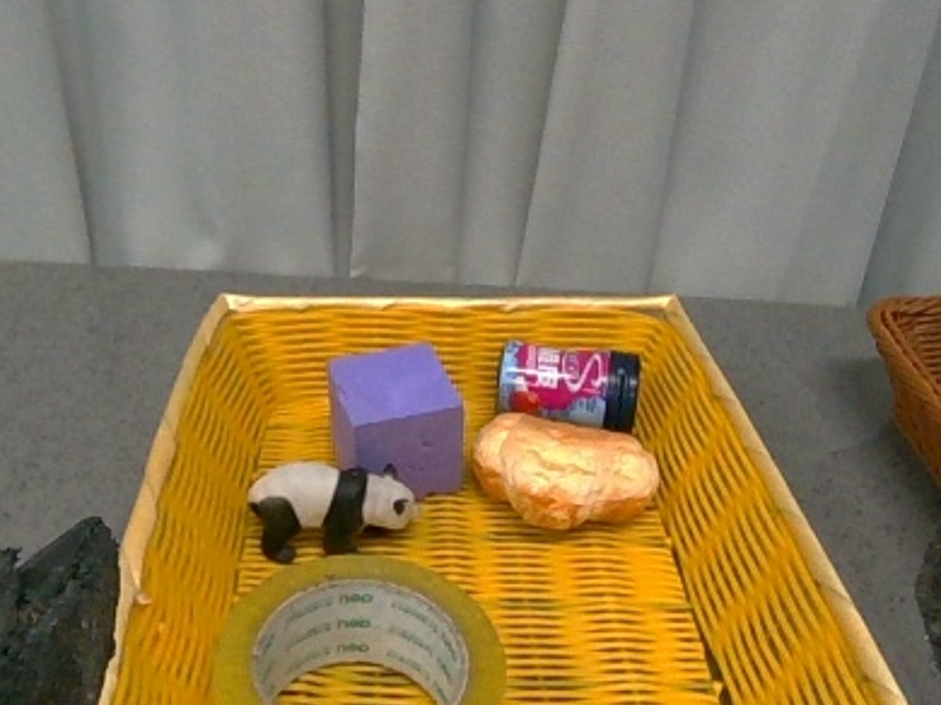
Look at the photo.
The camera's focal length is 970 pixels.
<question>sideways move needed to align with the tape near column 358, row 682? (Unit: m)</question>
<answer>Left 0.04 m.</answer>
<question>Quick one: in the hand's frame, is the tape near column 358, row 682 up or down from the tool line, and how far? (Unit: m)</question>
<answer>Down 0.25 m.</answer>
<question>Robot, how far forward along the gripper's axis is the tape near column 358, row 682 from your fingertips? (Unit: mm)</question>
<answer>214 mm.</answer>
